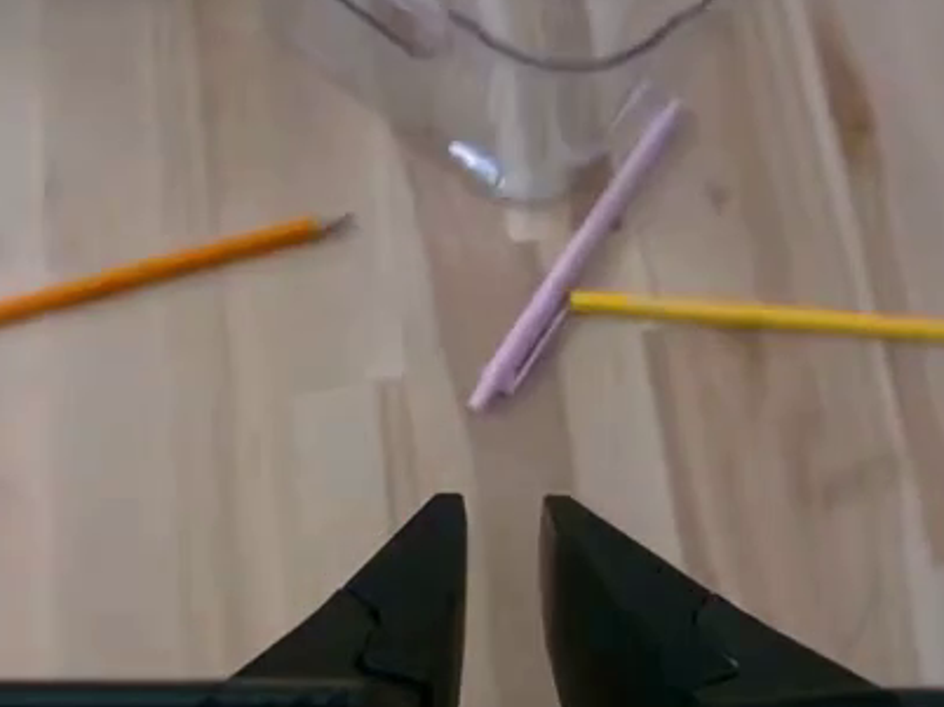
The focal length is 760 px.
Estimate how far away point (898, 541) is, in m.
0.269
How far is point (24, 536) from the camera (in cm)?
27.3
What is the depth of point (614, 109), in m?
0.300
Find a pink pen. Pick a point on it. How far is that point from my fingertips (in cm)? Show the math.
Where the fingertips would meet: pixel (515, 534), depth ≈ 11.0 cm
Pink pen: pixel (541, 320), depth ≈ 28.4 cm
Ahead = object depth − fingertip depth = 28.4 − 11.0 = 17.4 cm
Right of the fingertips ≈ 2.6 cm
Down from the fingertips ≈ -4.9 cm
Total distance = √(ahead² + right² + down²) = √(17.4² + 2.6² + (-4.9)²) = 18.3 cm
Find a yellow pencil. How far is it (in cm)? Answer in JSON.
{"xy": [759, 315], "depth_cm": 28.1}
